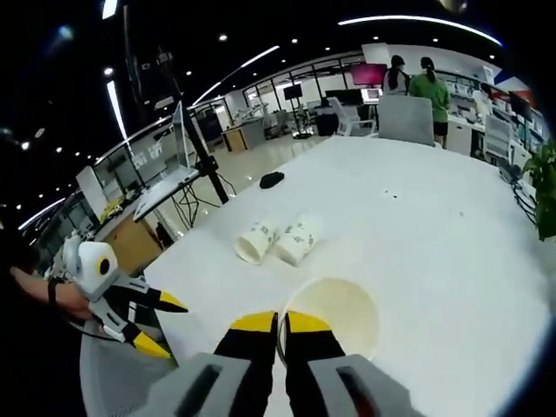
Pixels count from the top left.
pixel (292, 152) distance to camera (m): 3.33
pixel (347, 231) z distance from camera (m): 0.37
pixel (213, 100) distance from viewpoint (m): 4.89
straight-line distance pixel (323, 101) to pixel (164, 246) (m): 4.25
pixel (196, 107) vs pixel (182, 166) depth delta (m): 4.02
closer one (pixel (323, 101), pixel (164, 246)): pixel (164, 246)
Euclidean pixel (213, 100)–pixel (347, 231) (m): 6.53
